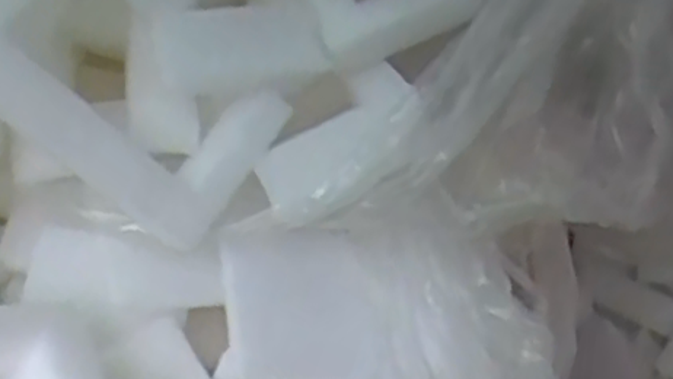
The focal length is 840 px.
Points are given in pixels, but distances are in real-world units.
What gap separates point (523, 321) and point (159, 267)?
0.798 feet

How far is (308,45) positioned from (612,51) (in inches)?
7.25

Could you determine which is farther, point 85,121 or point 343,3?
point 343,3

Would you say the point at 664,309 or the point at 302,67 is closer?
the point at 302,67

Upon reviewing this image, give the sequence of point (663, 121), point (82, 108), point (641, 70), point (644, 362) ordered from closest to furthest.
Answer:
point (82, 108) < point (663, 121) < point (641, 70) < point (644, 362)

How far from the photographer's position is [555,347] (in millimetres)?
597

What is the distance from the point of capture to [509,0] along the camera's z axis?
1.951 feet

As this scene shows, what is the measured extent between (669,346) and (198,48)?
1.026 m

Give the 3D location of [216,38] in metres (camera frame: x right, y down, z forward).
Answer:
(-0.073, -0.091, 0.501)

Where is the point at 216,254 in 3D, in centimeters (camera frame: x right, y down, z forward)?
(-7.3, 3.9, 50.8)

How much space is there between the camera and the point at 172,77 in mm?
504

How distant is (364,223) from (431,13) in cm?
19.5

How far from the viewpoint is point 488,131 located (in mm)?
496

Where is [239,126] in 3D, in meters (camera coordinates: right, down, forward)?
(-0.059, -0.039, 0.510)

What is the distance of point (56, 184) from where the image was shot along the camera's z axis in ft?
1.783

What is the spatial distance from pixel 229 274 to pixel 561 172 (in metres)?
0.213

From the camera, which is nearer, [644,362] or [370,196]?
[370,196]

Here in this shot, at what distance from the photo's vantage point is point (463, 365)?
21.18 inches

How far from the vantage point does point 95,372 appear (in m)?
0.471

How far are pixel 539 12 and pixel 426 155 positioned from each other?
0.558 feet

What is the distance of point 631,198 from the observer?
53.0cm

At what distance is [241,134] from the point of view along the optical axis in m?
0.508

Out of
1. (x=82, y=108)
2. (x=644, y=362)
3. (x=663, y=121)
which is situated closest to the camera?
(x=82, y=108)
